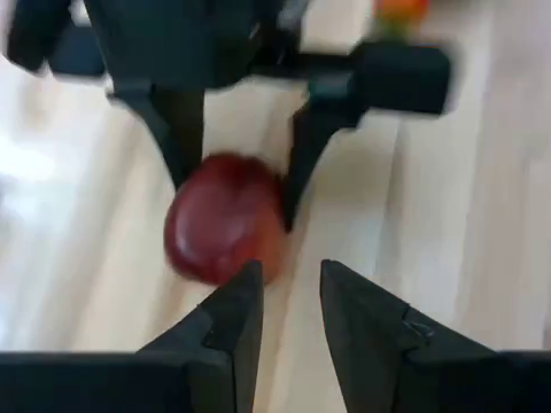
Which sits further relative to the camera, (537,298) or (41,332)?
(41,332)

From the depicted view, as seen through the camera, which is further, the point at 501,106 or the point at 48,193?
the point at 48,193

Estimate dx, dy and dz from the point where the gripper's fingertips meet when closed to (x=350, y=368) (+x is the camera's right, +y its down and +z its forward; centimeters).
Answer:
(1.1, 1.5, -2.9)

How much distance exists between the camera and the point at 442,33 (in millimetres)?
250

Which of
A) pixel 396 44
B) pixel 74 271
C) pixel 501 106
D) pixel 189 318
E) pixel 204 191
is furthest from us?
pixel 74 271

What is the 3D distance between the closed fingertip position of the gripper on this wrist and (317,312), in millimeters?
121

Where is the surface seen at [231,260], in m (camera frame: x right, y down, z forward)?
(-0.021, 0.026, 0.174)

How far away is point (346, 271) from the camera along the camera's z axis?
9.7cm

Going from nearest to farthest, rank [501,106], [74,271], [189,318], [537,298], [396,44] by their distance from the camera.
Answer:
[189,318]
[396,44]
[537,298]
[501,106]
[74,271]

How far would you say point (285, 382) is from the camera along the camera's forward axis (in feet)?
0.70

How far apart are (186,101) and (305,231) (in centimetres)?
10.5

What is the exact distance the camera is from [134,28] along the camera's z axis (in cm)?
11.3

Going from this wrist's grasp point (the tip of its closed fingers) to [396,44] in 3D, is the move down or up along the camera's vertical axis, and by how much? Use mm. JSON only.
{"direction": "up", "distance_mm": 83}

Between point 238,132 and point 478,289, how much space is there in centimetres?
17.6

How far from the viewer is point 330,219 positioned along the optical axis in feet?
0.77

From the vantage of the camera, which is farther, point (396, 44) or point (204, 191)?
point (204, 191)

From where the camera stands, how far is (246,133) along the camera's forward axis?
258 mm

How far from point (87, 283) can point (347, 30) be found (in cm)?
25.4

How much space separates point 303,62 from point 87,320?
0.702 ft

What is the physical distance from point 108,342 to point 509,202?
0.26m

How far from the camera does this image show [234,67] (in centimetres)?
11.9

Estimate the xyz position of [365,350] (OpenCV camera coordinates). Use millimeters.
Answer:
(17, 28, 72)

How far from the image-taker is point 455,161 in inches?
9.02

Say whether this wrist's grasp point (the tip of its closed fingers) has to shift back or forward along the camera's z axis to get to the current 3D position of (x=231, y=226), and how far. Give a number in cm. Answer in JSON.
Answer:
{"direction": "forward", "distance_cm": 6.6}

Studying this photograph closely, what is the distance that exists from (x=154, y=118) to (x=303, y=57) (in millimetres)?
78

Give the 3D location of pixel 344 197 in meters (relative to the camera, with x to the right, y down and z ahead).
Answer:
(0.043, -0.005, 0.235)

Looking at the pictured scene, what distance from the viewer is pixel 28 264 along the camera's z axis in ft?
0.86
